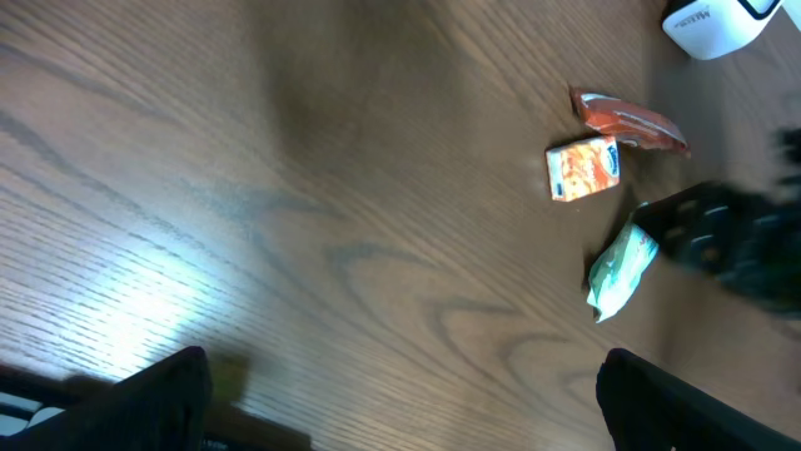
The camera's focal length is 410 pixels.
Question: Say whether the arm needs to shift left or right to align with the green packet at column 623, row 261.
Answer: I'd say right.

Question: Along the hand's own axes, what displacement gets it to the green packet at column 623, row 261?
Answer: It's 24.0 centimetres to the right, 15.5 centimetres down and 30.7 centimetres forward.

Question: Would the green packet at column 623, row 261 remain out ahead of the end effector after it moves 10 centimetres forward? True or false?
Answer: true

